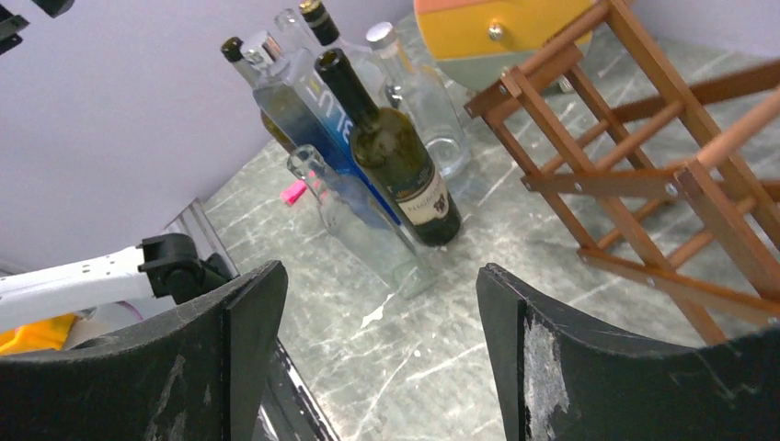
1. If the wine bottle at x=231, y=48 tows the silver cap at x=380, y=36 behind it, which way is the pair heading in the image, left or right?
left
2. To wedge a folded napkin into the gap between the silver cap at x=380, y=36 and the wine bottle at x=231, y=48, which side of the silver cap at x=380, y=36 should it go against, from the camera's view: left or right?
left
